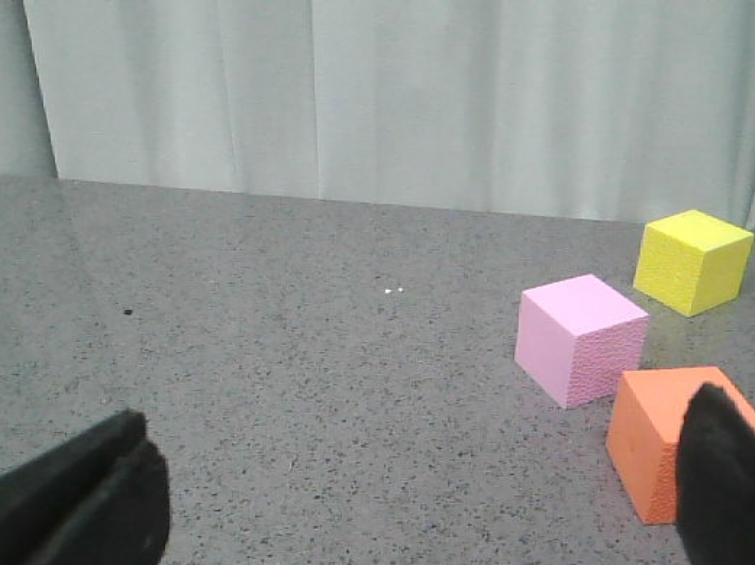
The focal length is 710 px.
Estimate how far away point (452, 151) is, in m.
0.720
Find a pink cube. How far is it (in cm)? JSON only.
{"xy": [580, 329], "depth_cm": 44.5}
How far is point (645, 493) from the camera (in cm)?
38.3
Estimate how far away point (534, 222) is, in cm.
72.9
